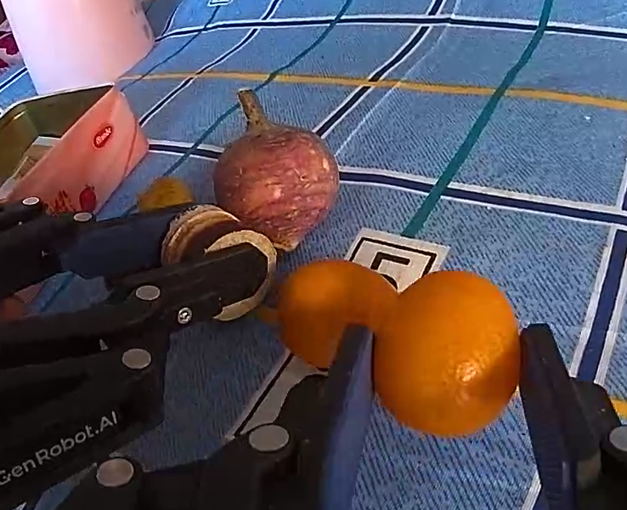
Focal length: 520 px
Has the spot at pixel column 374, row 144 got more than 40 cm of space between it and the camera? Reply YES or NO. NO
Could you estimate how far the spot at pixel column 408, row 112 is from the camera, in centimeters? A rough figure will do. It's roughly 26 cm from the lens.
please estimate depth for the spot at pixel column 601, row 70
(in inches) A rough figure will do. The spot at pixel column 601, row 70 sits about 9 in away.
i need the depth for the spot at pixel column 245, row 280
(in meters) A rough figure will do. Estimated at 0.17 m.
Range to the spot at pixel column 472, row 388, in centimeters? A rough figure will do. The depth is 10 cm.
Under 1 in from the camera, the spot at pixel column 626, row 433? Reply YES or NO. NO
